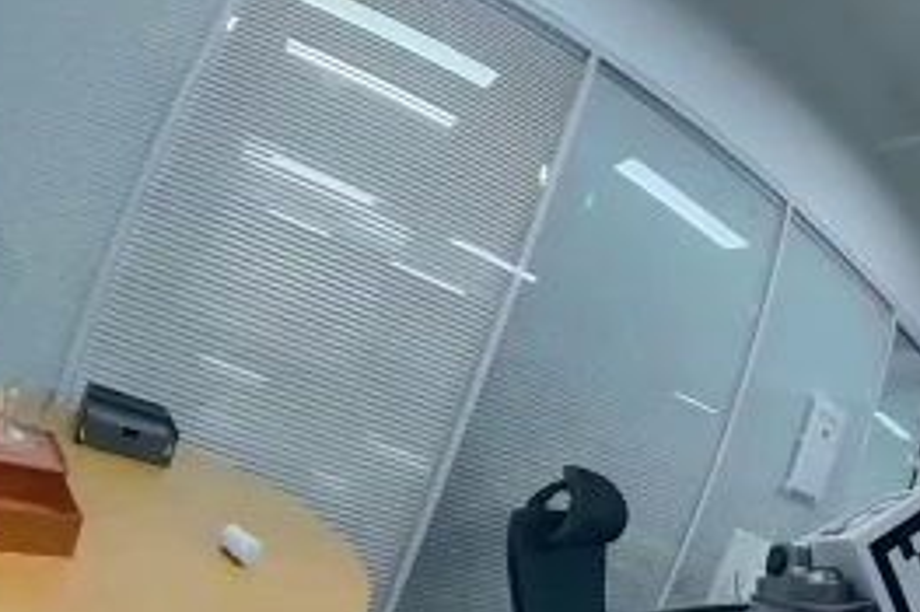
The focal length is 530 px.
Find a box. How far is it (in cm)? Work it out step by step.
Pixel: (127, 424)
Opposite edges: (81, 412), (176, 439)
Apparent span = sqrt((176 - 81)**2 + (439 - 412)**2) = 99 px
Physical span ~ 20.1 cm
Depth = focal length * physical span / apparent span = 530 * 20.1 / 99 = 107.6 cm
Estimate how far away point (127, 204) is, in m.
1.302
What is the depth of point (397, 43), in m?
1.463
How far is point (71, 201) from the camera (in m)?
1.268
